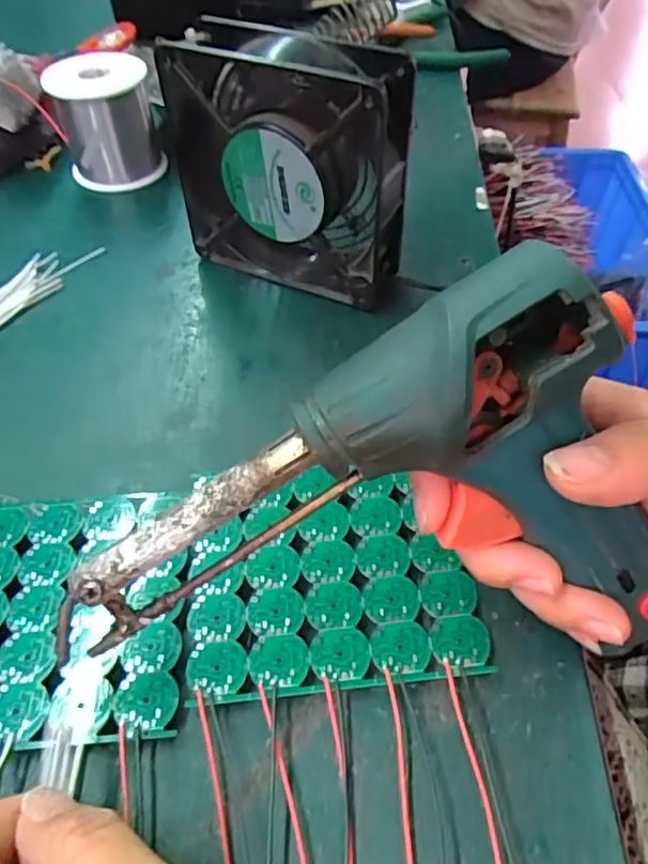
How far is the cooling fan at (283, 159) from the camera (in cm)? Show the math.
Endpoints: (352, 45), (352, 307)
Physical size ≈ 13.9 cm
Size in pixels = 307 - 45 = 262 px
Focal length ≈ 620 px
Distance from the camera = focal length × physical size / size in pixels = 620 × 13.9 / 262 = 32.9 cm
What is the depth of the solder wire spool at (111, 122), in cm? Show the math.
Endpoints: (88, 52), (120, 192)
Physical size ≈ 9.8 cm
Size in pixels = √((120 - 88)² + (192 - 52)²) = 144 px
Distance from the camera = focal length × physical size / size in pixels = 620 × 9.8 / 144 = 42.2 cm
